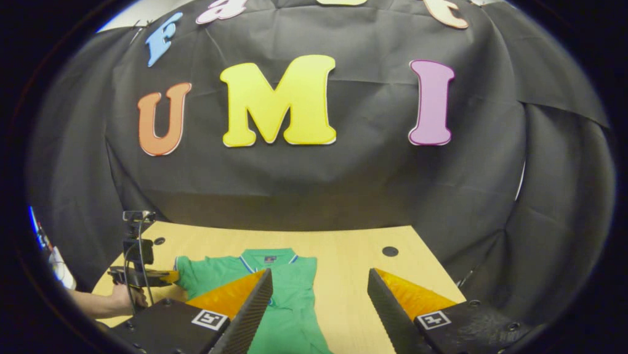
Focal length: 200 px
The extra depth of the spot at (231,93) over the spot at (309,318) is 20 centimeters.
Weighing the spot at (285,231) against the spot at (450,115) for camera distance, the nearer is the spot at (450,115).
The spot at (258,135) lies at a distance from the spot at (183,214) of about 49 centimeters.
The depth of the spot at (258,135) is 56 centimeters.
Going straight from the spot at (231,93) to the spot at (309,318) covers 71 centimeters.
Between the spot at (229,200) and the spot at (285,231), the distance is 24 centimeters.
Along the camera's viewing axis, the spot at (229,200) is 62 centimeters out.
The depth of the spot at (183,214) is 66 centimeters.
